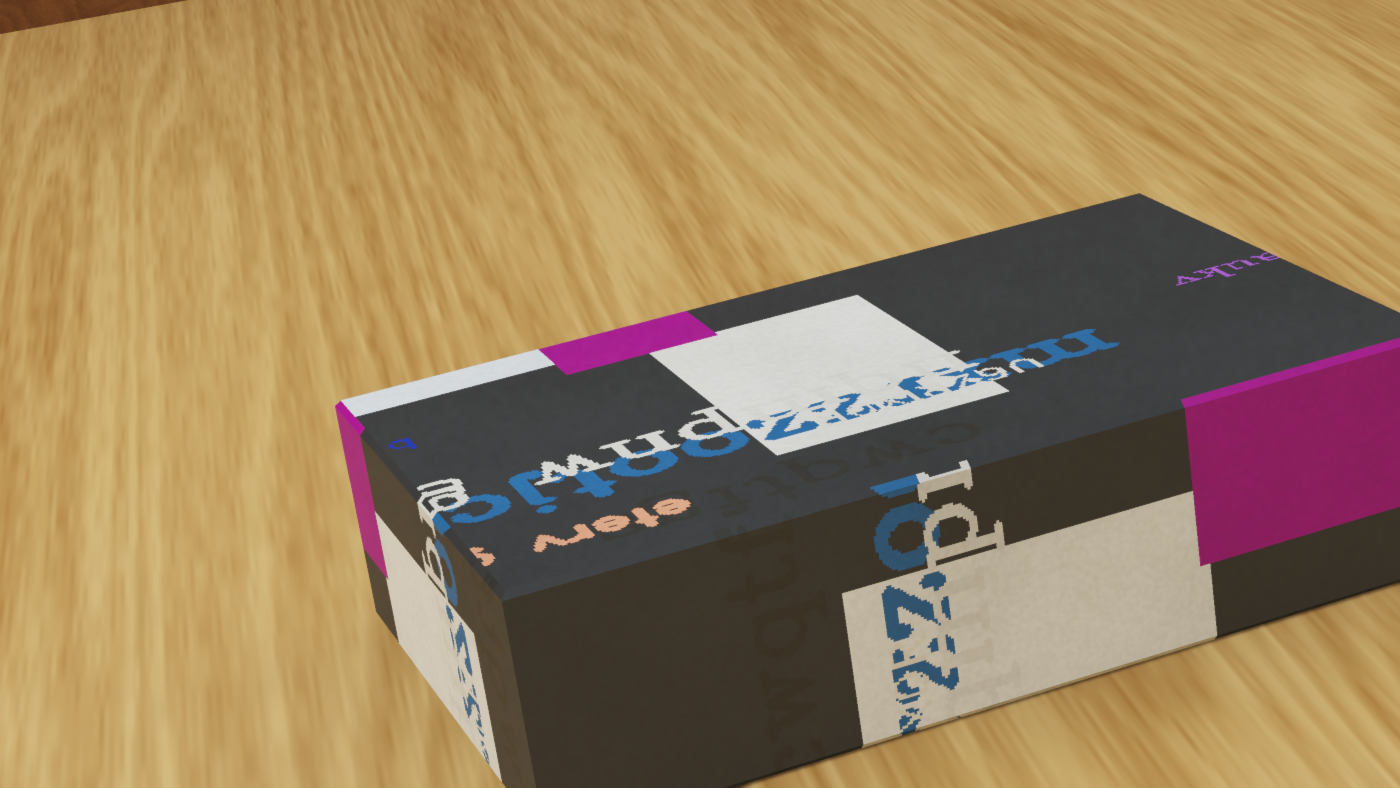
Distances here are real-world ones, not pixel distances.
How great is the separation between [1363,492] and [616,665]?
0.096 metres

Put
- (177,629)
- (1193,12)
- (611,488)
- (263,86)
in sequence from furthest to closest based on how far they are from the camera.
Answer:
(263,86)
(1193,12)
(177,629)
(611,488)

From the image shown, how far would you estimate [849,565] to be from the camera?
1.137ft

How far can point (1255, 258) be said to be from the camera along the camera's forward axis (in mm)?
400

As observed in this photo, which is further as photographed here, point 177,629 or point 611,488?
point 177,629

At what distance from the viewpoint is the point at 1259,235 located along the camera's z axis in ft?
1.660

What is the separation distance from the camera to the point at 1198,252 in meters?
0.405

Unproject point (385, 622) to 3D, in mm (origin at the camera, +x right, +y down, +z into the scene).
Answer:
(-42, 30, 406)

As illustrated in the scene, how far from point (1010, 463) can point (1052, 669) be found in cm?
2.7

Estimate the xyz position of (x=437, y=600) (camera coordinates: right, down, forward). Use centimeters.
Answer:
(-3.2, 2.5, 36.8)

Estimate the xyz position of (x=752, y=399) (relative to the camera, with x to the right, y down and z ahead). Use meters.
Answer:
(0.006, 0.001, 0.378)

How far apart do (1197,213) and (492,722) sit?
211 mm

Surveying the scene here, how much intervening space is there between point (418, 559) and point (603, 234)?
0.641ft

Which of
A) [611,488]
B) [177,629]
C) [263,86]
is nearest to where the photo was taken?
[611,488]

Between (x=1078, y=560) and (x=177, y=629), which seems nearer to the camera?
(x=1078, y=560)

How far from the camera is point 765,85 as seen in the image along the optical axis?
2.113ft

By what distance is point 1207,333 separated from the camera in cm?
37.6

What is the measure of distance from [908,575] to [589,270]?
201 mm

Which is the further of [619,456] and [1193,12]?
[1193,12]

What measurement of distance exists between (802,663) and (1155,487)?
0.047 metres

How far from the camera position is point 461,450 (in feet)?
1.233

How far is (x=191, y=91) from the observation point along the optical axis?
716 mm

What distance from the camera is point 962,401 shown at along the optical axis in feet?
1.203
